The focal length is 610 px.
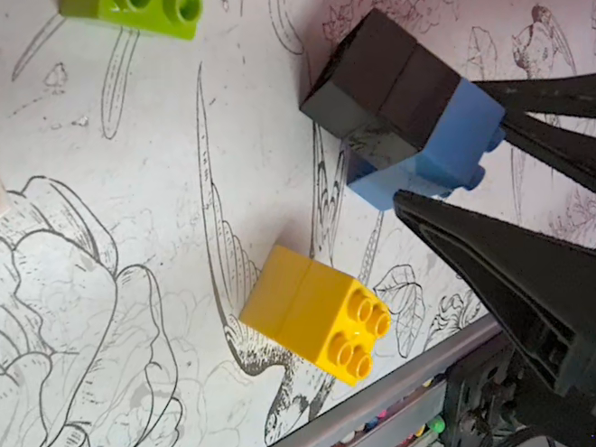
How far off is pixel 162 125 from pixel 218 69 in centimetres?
2.7

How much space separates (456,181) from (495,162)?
167 mm

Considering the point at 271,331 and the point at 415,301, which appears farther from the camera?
the point at 415,301

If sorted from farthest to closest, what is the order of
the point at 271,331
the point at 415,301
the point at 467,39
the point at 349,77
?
the point at 415,301
the point at 467,39
the point at 271,331
the point at 349,77

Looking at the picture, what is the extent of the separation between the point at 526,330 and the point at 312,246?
0.280 feet

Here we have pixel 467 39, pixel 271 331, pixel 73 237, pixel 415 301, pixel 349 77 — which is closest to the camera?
pixel 73 237

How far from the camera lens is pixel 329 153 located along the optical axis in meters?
0.256

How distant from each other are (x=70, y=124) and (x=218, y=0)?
6.2 cm

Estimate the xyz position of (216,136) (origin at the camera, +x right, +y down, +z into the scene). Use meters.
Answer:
(-0.029, -0.028, 0.204)

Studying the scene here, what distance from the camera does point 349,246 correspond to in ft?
0.935

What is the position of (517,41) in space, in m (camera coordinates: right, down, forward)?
(0.122, -0.098, 0.363)

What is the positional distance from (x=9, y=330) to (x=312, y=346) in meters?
0.103

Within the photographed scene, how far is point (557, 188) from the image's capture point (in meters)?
0.473

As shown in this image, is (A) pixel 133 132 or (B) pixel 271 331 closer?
(A) pixel 133 132

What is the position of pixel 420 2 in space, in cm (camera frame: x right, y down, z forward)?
(5.3, -9.3, 27.8)

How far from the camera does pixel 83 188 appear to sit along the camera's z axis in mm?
170

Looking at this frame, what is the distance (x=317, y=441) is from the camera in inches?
12.00

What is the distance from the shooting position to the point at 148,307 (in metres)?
0.200

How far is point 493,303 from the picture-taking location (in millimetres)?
229

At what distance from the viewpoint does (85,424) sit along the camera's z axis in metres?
0.192

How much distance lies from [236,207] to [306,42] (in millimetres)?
63

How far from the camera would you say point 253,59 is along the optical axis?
0.685ft

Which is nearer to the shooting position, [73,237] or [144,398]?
[73,237]
